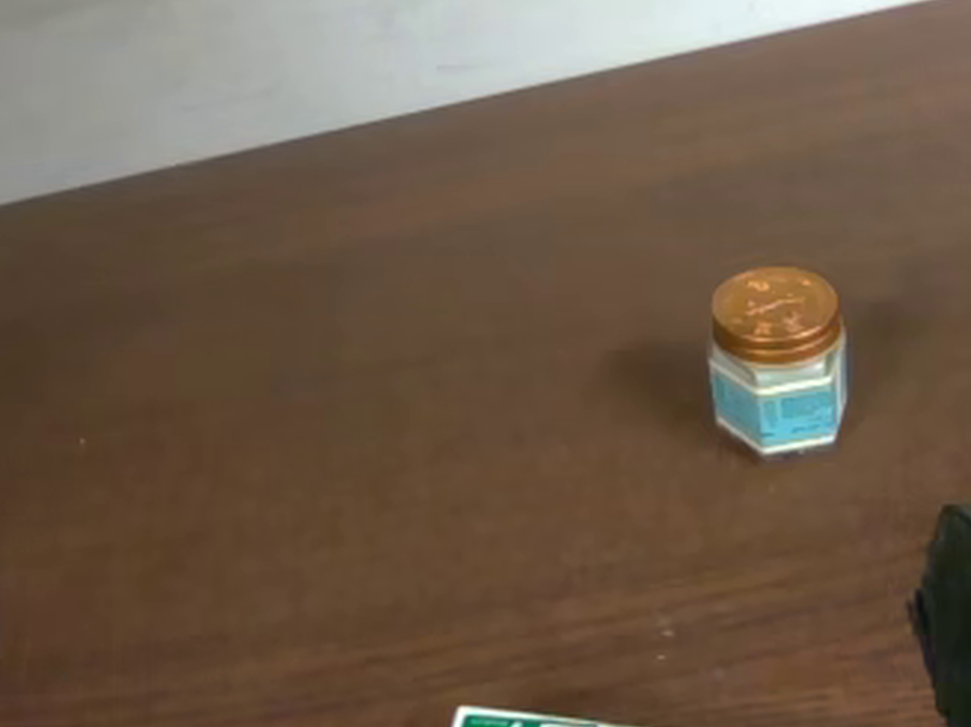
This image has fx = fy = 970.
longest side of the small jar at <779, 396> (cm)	6.1
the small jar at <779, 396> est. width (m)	0.041
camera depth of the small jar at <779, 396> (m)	0.303
